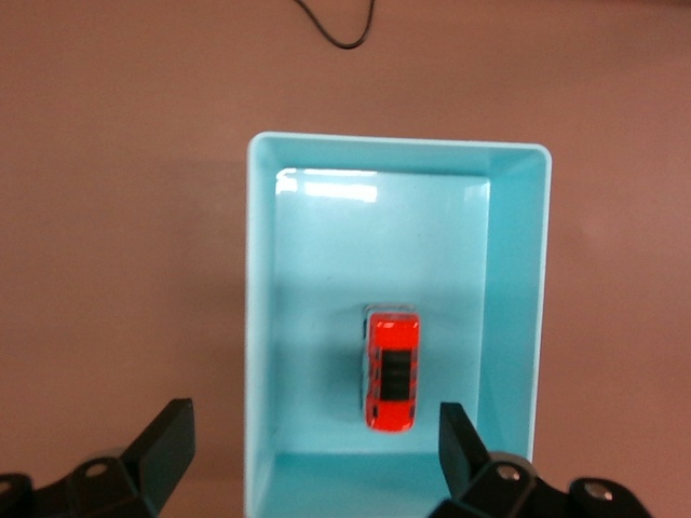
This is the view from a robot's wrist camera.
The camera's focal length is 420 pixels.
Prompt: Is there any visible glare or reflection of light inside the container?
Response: Yes, bright reflections are visible on the inner surface near the top of the container.

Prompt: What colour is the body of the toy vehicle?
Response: The body of the toy vehicle is mainly red.

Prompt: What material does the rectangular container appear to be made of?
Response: The container appears to be made of smooth, glossy plastic.

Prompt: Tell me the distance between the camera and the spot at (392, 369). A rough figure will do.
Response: 38 centimeters

